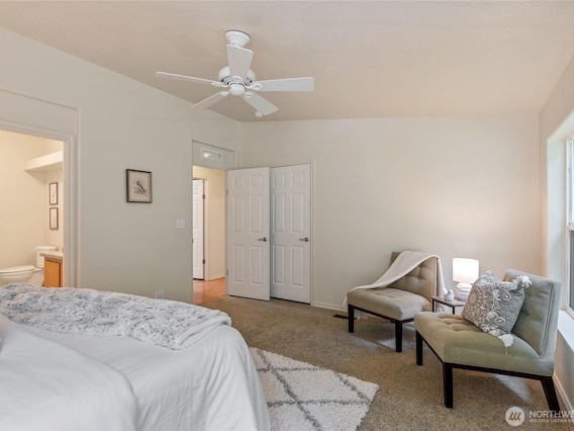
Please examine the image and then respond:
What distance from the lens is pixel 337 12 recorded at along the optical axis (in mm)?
2013

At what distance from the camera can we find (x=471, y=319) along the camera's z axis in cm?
238

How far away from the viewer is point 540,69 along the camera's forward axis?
8.45ft

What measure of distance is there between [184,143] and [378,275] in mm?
2951

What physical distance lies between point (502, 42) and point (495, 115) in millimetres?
1617

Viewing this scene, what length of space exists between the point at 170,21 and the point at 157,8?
0.14 meters

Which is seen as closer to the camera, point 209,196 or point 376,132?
point 376,132

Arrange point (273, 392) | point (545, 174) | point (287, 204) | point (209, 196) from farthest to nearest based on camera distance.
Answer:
point (209, 196)
point (287, 204)
point (545, 174)
point (273, 392)

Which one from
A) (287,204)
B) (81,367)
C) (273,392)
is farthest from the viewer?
(287,204)

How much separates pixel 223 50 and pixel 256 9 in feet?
2.01

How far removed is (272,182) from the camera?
4780 millimetres

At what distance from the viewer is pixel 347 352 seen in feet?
9.55

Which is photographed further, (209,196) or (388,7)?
(209,196)

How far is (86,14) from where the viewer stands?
216 cm

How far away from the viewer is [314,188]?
446 centimetres

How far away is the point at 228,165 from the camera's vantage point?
15.9 feet

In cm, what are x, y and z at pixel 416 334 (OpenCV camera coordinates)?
(106, 97, 269)

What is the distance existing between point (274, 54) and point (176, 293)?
2.84 m

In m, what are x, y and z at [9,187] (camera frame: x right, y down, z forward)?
(-3.76, -0.38, 4.23)

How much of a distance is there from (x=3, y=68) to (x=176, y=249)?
7.50ft

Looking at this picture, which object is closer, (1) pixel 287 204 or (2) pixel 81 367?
(2) pixel 81 367

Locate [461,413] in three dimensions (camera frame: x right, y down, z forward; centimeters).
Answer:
(109, 124, 206)

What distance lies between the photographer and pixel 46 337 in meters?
1.38
